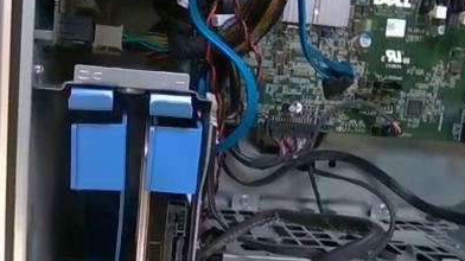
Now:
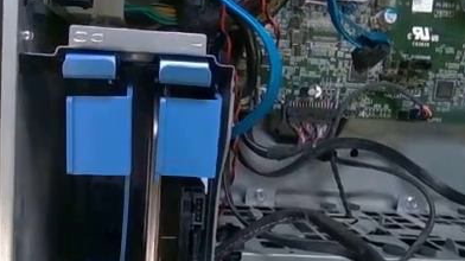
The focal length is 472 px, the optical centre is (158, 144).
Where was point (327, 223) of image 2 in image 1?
[303, 228]
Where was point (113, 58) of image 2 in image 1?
[110, 93]
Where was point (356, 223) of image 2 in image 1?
[329, 228]
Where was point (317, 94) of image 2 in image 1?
[297, 110]
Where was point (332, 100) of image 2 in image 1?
[312, 115]
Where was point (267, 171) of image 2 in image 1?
[250, 180]
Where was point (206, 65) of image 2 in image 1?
[189, 100]
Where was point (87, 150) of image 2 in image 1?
[88, 169]
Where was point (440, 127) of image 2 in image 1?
[411, 141]
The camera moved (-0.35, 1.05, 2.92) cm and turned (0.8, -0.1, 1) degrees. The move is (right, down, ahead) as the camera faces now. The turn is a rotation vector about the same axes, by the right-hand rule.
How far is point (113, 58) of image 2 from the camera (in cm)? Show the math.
In image 1: (110, 93)
Lens distortion: small
Corrected for the turn = (110, 93) rotated by (-0.8, 0.1, -1) degrees = (110, 101)
Shift in y = 101 - 58 = 43 px
Pixels from centre = 101 - 144 = -43 px
Depth = (focal length * move down - pixels from centre * move ahead) / shift = (472 * 1.05 - (-43) * 2.92) / 43 = (495.6 - (-125.56)) / 43 = 621.16 / 43 = 14.4 cm
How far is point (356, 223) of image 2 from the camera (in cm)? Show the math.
In image 1: (329, 228)
Lens distortion: small
Corrected for the turn = (329, 228) rotated by (-0.8, 0.1, -1) degrees = (332, 232)
Shift in x = 332 - 356 = -24 px
Pixels from centre = 332 - 158 = 174 px
Depth = (focal length * move right - pixels from centre * move ahead) / shift = (472 * (-0.35) - 174 * 2.92) / (-24) = (-165.2 - 508.08) / (-24) = -673.28 / (-24) = 28.1 cm
